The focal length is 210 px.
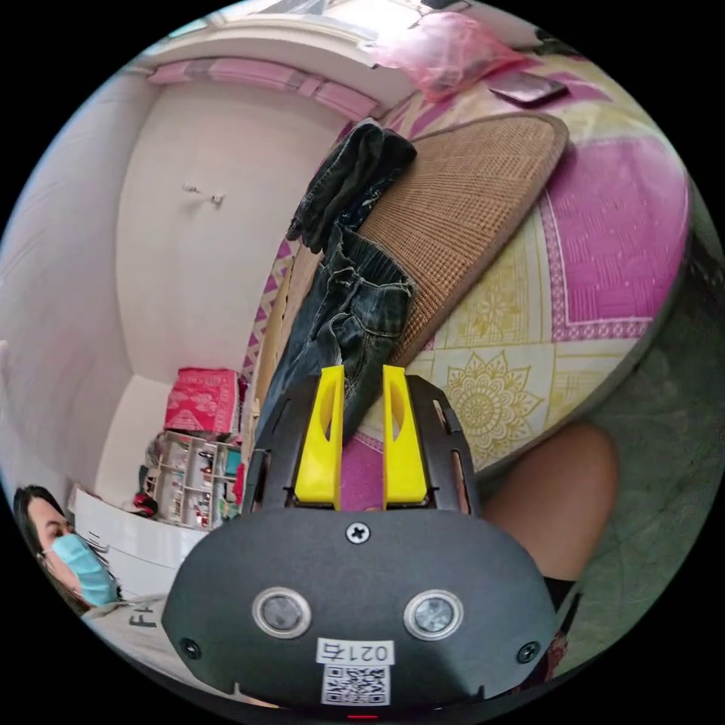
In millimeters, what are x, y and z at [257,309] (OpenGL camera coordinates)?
(-1257, 709, -2223)

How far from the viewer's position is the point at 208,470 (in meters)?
2.18

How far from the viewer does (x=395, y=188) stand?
0.36 meters

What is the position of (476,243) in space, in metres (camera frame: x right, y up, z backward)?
(0.107, 0.125, -0.174)

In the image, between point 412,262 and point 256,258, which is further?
point 256,258

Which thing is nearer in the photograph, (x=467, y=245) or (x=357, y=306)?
(x=467, y=245)

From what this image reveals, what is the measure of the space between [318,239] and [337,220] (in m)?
0.11

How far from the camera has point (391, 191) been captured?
0.37 m

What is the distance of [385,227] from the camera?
35.4 cm

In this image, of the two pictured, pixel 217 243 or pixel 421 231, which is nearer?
pixel 421 231

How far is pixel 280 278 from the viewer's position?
1.99 metres

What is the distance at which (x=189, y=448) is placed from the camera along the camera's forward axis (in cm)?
216.2

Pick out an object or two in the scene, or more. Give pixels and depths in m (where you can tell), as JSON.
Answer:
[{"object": "pink bag", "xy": [445, 49]}, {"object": "jeans", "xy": [355, 317], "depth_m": 0.299}]

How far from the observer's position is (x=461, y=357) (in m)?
0.18

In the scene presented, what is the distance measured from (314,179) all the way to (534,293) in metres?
0.54

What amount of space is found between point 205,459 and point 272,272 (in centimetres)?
251.0

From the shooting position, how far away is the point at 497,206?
0.15 metres

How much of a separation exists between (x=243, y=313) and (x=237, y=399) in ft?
3.94
